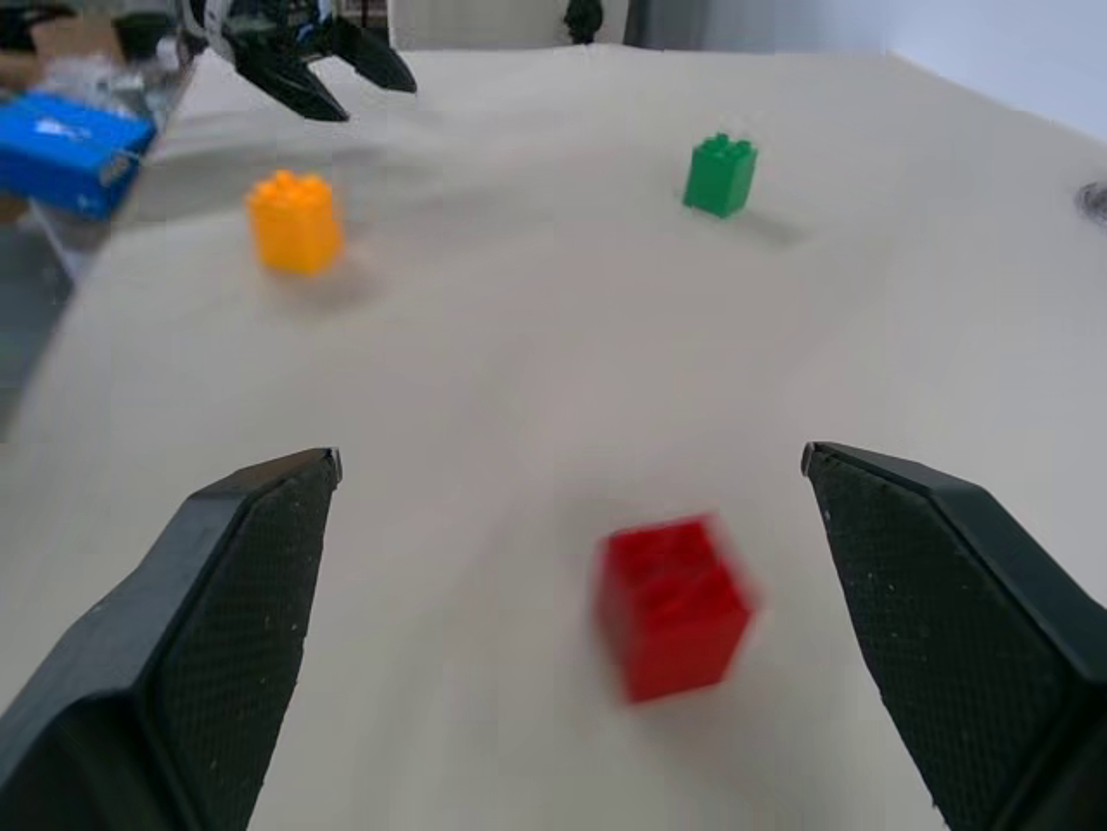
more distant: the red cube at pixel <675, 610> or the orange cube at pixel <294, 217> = orange cube
